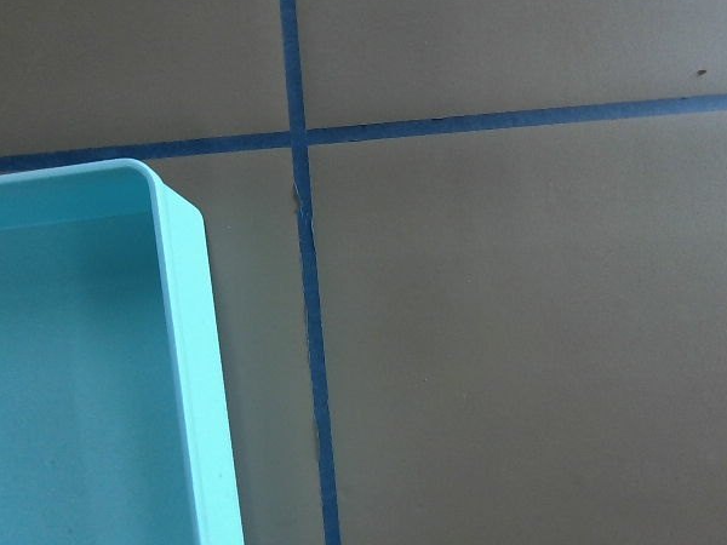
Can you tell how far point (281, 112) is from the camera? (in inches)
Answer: 14 inches
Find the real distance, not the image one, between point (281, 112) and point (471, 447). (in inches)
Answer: 10 inches
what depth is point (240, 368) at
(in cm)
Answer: 36 centimeters
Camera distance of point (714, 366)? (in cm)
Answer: 36 centimeters
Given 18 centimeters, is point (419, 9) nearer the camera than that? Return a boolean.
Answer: false
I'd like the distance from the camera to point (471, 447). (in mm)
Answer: 363 millimeters
